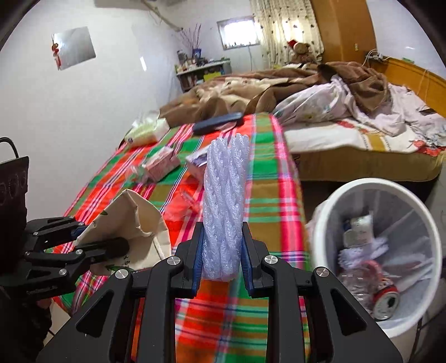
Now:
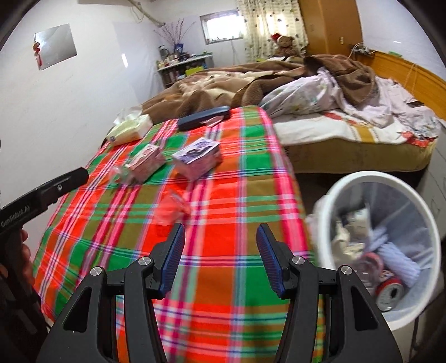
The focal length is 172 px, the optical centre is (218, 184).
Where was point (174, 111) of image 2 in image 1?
[190, 116]
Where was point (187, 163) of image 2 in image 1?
[198, 165]
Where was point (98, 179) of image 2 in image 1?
[115, 177]
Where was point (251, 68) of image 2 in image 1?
[268, 75]
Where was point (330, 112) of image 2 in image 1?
[342, 121]
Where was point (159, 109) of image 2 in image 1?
[176, 113]
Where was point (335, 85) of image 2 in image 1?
[348, 93]
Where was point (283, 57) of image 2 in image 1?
[300, 64]
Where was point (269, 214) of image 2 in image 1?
[270, 215]
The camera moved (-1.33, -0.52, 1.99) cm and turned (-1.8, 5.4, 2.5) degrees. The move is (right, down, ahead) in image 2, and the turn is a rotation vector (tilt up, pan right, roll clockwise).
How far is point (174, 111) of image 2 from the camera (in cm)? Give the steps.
Match in image 1: (190, 116)
Lens distortion: too large to triangulate
Depth by eye ≈ 60.2 cm
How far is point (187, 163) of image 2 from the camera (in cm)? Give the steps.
Match in image 1: (198, 165)
Lens distortion: small
With the camera's turn undone = (198, 165) rotated by (1.8, -5.4, -2.5) degrees = (180, 160)
Parallax in x = 180 − 187 = -7 px, too small to triangulate
Depth by eye ≈ 25.4 cm
